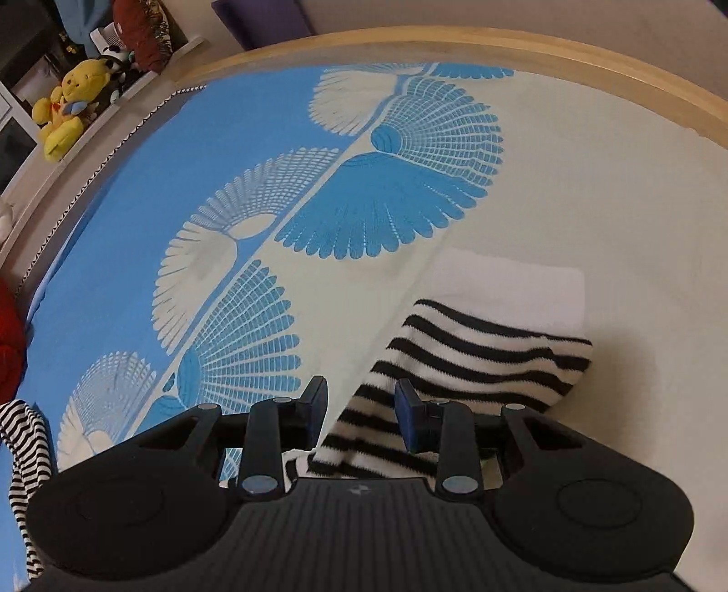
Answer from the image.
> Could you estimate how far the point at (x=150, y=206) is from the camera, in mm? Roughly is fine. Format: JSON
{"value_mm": 471}
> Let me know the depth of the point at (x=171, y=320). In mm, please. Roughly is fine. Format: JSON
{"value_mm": 318}
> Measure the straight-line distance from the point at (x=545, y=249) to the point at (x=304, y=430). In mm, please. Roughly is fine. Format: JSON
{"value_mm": 198}
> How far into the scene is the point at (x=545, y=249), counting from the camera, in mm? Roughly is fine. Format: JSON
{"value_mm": 209}
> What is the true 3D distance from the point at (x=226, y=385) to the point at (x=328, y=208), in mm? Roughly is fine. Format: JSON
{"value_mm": 178}
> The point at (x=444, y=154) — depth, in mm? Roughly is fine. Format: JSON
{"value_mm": 279}
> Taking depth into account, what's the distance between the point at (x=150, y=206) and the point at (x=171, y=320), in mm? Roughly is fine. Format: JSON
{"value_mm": 284}
